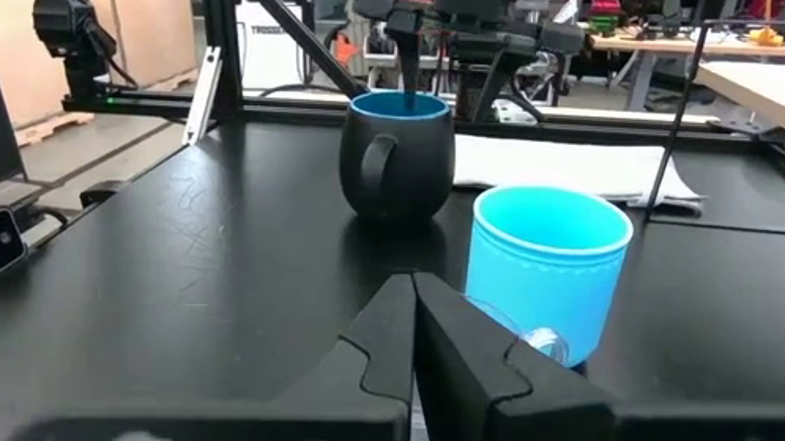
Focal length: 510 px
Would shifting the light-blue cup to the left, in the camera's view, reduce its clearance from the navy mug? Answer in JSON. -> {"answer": "yes"}
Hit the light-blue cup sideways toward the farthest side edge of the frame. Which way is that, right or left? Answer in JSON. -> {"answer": "left"}
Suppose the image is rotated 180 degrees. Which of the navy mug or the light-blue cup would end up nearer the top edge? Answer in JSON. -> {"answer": "the light-blue cup"}
